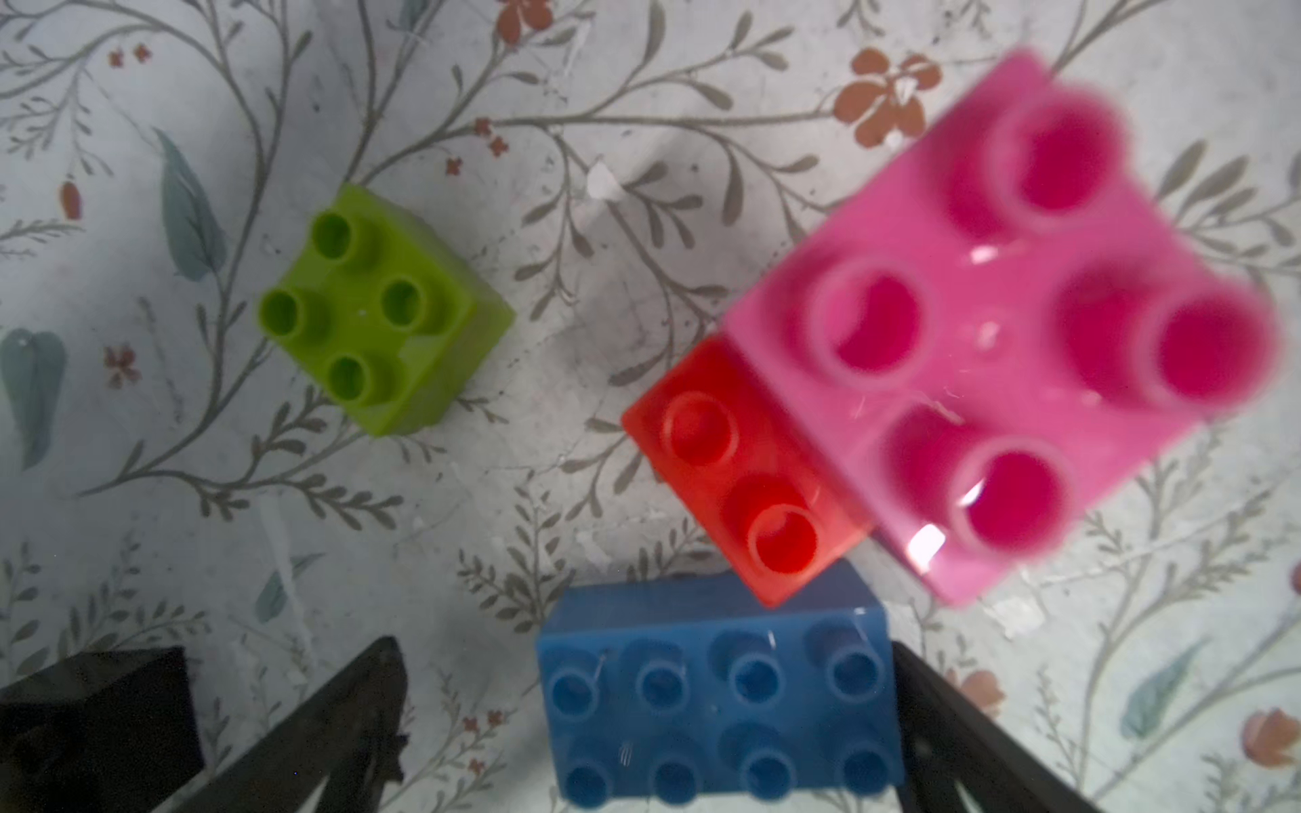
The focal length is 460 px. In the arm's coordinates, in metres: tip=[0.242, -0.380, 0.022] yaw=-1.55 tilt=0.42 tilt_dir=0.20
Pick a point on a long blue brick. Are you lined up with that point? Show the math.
Long blue brick: pixel (719, 696)
Where the gripper would land: (651, 664)
Offset right in the picture: about 0.014 m
Offset up in the picture: about 0.003 m
Picture right, in the arm's axes = (cos(yaw), sin(yaw)) = (cos(-1.55), sin(-1.55)) = (0.021, -1.000)
Picture up, in the arm's axes = (-sin(yaw), cos(yaw)) = (1.000, 0.021)
Move = offset right * picture right + offset up * picture up = 0.014 * (0.021, -1.000) + 0.003 * (1.000, 0.021) = (0.003, -0.014) m
Target = tip + move = (0.242, -0.380) + (0.003, -0.014) = (0.245, -0.394) m
Distance to move = sqrt(0.003^2 + (-0.014)^2) = 0.014 m
Lined up (within 0.02 m)? 0.014 < 0.02, so yes
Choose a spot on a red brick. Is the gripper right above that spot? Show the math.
Red brick: pixel (732, 485)
Where the gripper would land: (651, 664)
Offset right in the picture: about 0.014 m
Offset up in the picture: about 0.043 m
Picture right, in the arm's axes = (cos(yaw), sin(yaw)) = (cos(-1.55), sin(-1.55)) = (0.021, -1.000)
Picture up, in the arm's axes = (-sin(yaw), cos(yaw)) = (1.000, 0.021)
Move = offset right * picture right + offset up * picture up = 0.014 * (0.021, -1.000) + 0.043 * (1.000, 0.021) = (0.043, -0.013) m
Target = tip + move = (0.242, -0.380) + (0.043, -0.013) = (0.285, -0.393) m
Distance to move = sqrt(0.043^2 + (-0.013)^2) = 0.045 m
Lined up (within 0.02 m)? 0.045 >= 0.02, so no
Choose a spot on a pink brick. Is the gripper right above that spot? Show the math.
Pink brick: pixel (1000, 330)
Where the gripper would land: (651, 664)
Offset right in the picture: about 0.033 m
Offset up in the picture: about 0.058 m
Picture right, in the arm's axes = (cos(yaw), sin(yaw)) = (cos(-1.55), sin(-1.55)) = (0.021, -1.000)
Picture up, in the arm's axes = (-sin(yaw), cos(yaw)) = (1.000, 0.021)
Move = offset right * picture right + offset up * picture up = 0.033 * (0.021, -1.000) + 0.058 * (1.000, 0.021) = (0.059, -0.032) m
Target = tip + move = (0.242, -0.380) + (0.059, -0.032) = (0.301, -0.412) m
Distance to move = sqrt(0.059^2 + (-0.032)^2) = 0.067 m
Lined up (within 0.02 m)? 0.067 >= 0.02, so no
